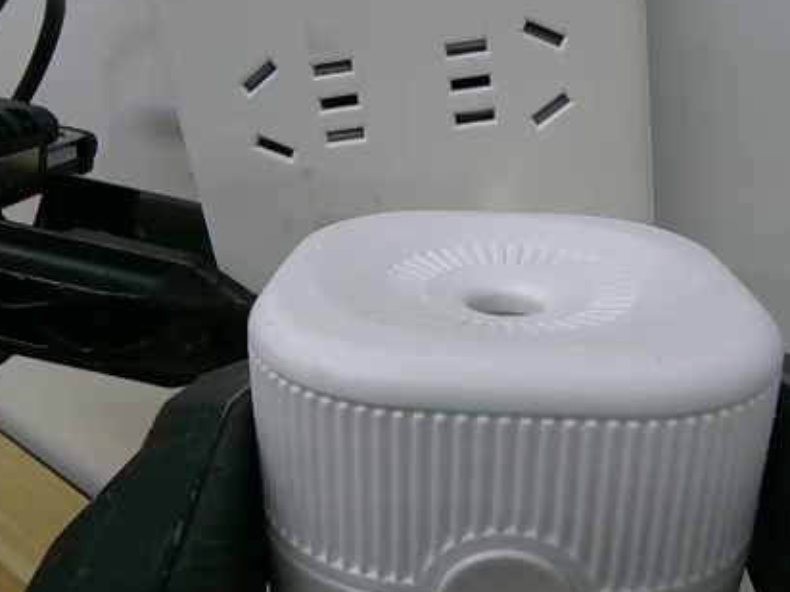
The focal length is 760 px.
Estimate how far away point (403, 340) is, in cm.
6.9
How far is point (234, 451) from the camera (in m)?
0.07
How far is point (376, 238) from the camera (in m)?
0.10
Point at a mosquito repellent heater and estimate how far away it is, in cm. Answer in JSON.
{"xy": [512, 449], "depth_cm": 6.6}
